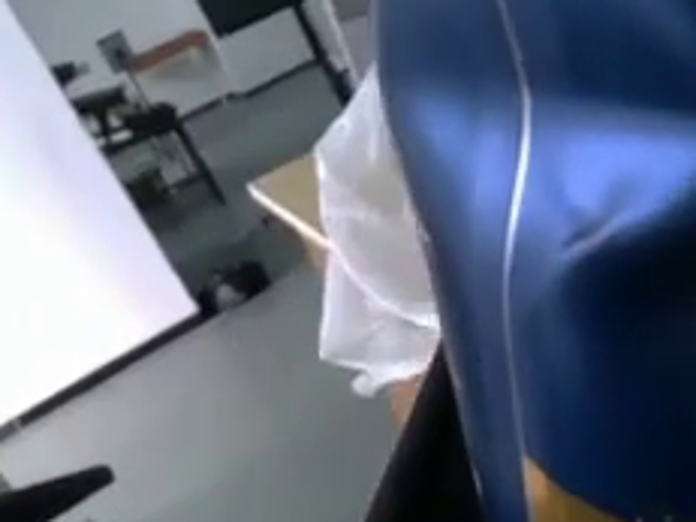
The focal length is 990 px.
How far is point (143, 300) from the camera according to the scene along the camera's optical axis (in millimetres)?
4147

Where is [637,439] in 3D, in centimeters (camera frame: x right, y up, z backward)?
(1.7, -1.1, -5.6)

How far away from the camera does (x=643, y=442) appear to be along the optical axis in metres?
0.056

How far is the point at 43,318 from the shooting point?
4.028 meters

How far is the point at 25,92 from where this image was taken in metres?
4.052

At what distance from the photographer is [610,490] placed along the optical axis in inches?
2.31

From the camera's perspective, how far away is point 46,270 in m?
4.052

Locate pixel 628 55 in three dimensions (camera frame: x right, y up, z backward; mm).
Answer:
(14, 10, -48)

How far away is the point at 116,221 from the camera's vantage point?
4137 millimetres

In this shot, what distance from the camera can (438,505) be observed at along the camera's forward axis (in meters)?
0.085

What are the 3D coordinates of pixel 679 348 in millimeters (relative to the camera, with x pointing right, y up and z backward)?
(19, -5, -53)

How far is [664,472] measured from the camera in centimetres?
5.7
